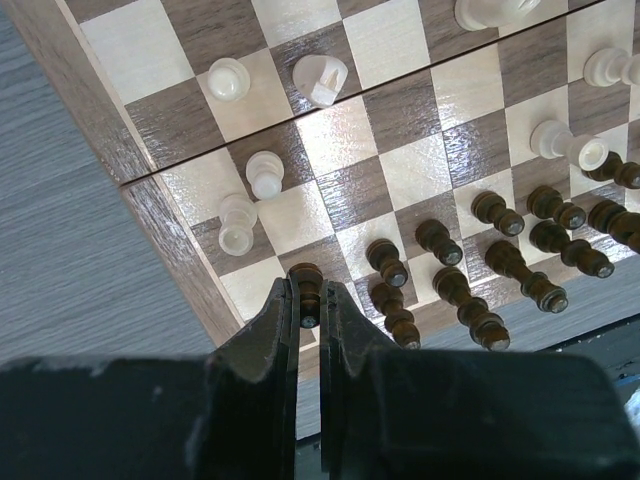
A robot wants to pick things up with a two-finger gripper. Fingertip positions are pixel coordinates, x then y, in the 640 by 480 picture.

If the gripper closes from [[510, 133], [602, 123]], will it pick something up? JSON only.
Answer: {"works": true}

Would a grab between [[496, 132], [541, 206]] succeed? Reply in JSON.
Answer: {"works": false, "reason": "slips"}

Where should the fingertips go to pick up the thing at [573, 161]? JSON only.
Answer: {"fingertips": [[535, 179], [575, 100]]}

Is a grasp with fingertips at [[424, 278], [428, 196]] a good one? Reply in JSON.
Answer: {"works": false, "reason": "blocked"}

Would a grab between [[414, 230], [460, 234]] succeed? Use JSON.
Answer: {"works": true}

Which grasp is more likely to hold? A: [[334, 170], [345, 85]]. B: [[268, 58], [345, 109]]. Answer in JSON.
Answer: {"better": "B", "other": "finger_hits_object"}

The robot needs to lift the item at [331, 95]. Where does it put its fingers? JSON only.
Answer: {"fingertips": [[271, 54], [351, 97]]}

